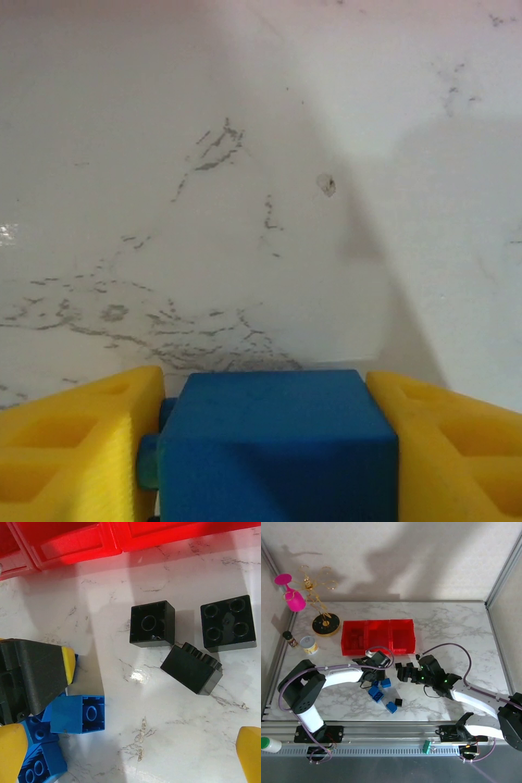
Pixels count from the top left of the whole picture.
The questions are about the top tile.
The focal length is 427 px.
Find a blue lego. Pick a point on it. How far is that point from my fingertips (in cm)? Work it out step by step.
Where the fingertips would meet: pixel (266, 392), depth: about 9.5 cm
Blue lego: pixel (274, 452), depth: about 6.9 cm
Ahead = object depth - fingertip depth = 6.9 - 9.5 = -2.6 cm
Right of the fingertips: about 0.1 cm
Down from the fingertips: about 0.2 cm
Total distance = sqrt(ahead^2 + right^2 + down^2) = sqrt((-2.6)^2 + 0.1^2 + 0.2^2) = 2.6 cm
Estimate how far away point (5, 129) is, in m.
0.092
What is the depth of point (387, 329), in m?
0.103
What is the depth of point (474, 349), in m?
0.106
